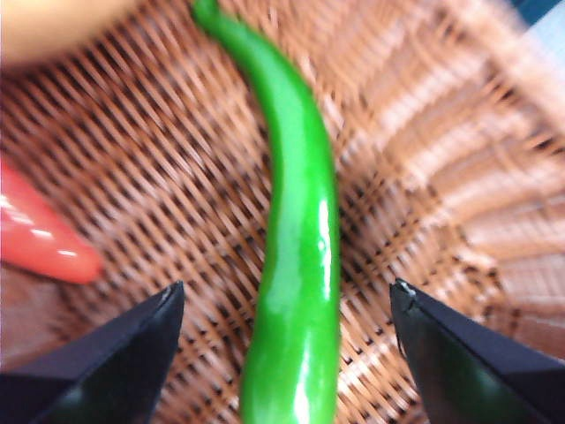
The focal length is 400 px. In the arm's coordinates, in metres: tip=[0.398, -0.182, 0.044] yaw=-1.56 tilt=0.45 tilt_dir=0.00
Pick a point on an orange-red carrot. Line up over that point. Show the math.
Orange-red carrot: at (40, 239)
Where the gripper would land: (289, 293)
Error right in the picture: about -0.082 m
Error up in the picture: about 0.019 m
Picture right, in the arm's axes = (cos(yaw), sin(yaw)) = (cos(-1.56), sin(-1.56)) = (0.011, -1.000)
Picture up, in the arm's axes = (-sin(yaw), cos(yaw)) = (1.000, 0.011)
Move = error right * picture right + error up * picture up = -0.082 * (0.011, -1.000) + 0.019 * (1.000, 0.011) = (0.018, 0.082) m
New position = tip + move = (0.398, -0.182) + (0.018, 0.082) = (0.416, -0.100) m
Distance to move = sqrt(0.018^2 + 0.082^2) = 0.084 m
Lined up before moving (within 0.02 m)? 0.084 >= 0.02, so no
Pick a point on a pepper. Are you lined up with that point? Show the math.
Pepper: at (296, 239)
Where the gripper would land: (289, 293)
Error right in the picture: about 0.002 m
Error up in the picture: about 0.018 m
Picture right, in the arm's axes = (cos(yaw), sin(yaw)) = (cos(-1.56), sin(-1.56)) = (0.011, -1.000)
Picture up, in the arm's axes = (-sin(yaw), cos(yaw)) = (1.000, 0.011)
Move = error right * picture right + error up * picture up = 0.002 * (0.011, -1.000) + 0.018 * (1.000, 0.011) = (0.018, -0.002) m
New position = tip + move = (0.398, -0.182) + (0.018, -0.002) = (0.416, -0.184) m
Distance to move = sqrt(0.018^2 + (-0.002)^2) = 0.018 m
Lined up (within 0.02 m)? 0.018 < 0.02, so yes
